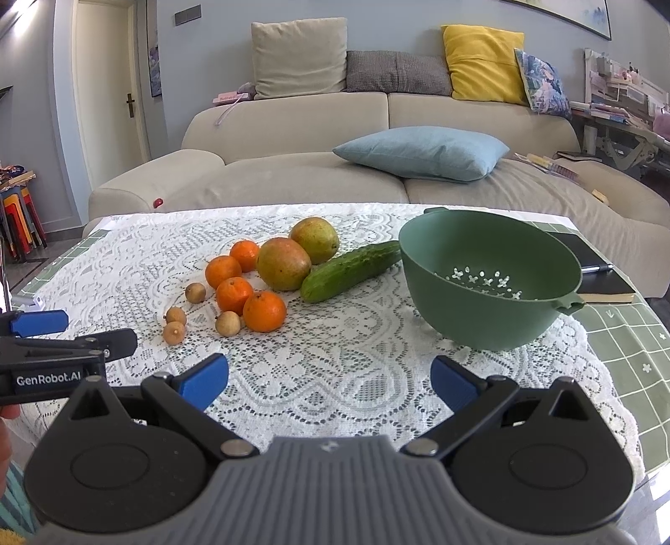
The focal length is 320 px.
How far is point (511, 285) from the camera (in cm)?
35.1
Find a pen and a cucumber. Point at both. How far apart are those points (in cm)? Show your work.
Pen: pixel (599, 268), depth: about 34.8 cm
Cucumber: pixel (351, 271), depth: about 36.1 cm
Difference across the image: about 38.6 cm
Depth difference = 36.1 - 34.8 = 1.3 cm
Total distance = sqrt(difference across the image^2 + depth difference^2) = sqrt(38.6^2 + 1.3^2) = 38.6 cm
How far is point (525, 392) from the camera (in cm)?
7.8
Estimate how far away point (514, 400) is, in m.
0.075
